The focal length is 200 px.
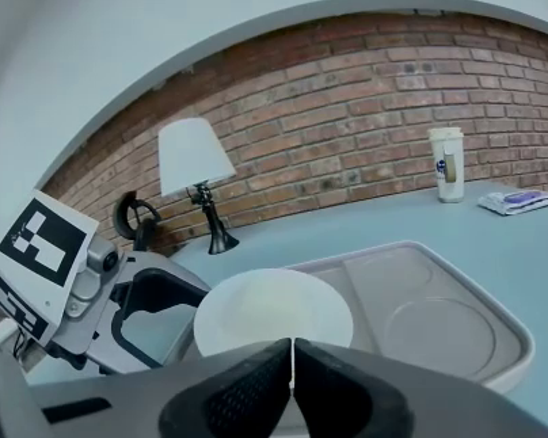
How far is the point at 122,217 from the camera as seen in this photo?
2.097ft

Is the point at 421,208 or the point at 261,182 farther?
the point at 261,182

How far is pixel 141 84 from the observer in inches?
26.98

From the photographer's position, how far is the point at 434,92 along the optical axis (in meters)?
0.57

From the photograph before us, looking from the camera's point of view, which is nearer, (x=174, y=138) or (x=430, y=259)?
(x=430, y=259)

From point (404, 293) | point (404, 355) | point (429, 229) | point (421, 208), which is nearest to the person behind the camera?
point (404, 355)

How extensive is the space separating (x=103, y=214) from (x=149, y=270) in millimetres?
1211

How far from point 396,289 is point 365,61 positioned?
78.3cm

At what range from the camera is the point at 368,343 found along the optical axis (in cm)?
14.5

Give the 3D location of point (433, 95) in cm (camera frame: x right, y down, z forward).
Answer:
(56.6, -47.0, 57.0)

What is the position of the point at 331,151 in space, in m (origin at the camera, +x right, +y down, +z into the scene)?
(0.204, -0.248, 0.710)

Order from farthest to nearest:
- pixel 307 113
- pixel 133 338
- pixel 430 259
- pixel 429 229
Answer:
pixel 307 113, pixel 429 229, pixel 133 338, pixel 430 259

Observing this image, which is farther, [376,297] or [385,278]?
[385,278]

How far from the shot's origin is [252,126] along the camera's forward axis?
747mm

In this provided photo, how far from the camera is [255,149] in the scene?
76.8cm

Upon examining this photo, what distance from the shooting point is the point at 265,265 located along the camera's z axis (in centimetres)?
41.3

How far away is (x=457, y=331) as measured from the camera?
0.11 m

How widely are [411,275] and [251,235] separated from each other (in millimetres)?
531

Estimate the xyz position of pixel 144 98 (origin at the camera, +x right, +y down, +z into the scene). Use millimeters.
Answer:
(-591, -551, 802)

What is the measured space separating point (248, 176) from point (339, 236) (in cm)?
47.9

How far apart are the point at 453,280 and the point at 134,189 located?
1.19 m

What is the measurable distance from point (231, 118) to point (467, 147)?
91.8 centimetres

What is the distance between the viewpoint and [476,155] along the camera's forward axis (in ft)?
1.88
